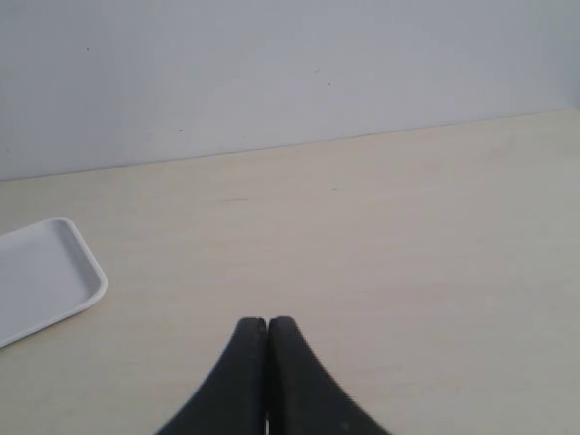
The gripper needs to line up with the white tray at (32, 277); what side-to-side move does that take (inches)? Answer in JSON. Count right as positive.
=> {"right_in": -9}
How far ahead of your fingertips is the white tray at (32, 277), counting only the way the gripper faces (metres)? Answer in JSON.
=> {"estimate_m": 0.34}
